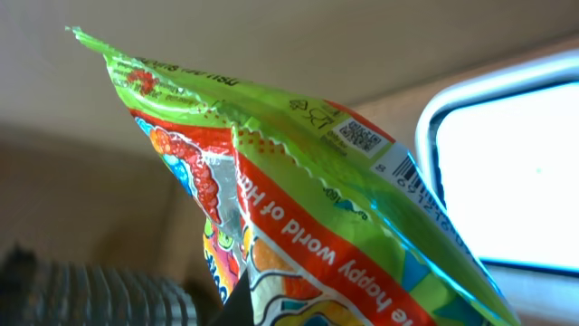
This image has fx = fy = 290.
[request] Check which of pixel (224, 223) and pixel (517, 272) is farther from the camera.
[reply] pixel (517, 272)
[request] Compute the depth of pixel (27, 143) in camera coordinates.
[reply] roughly 648 mm
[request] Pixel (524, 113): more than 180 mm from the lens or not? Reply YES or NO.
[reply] NO
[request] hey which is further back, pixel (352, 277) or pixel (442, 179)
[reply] pixel (442, 179)
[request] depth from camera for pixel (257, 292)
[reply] roughly 58 mm
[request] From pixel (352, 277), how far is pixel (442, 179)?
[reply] roughly 128 mm
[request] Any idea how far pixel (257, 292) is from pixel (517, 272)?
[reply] roughly 141 mm
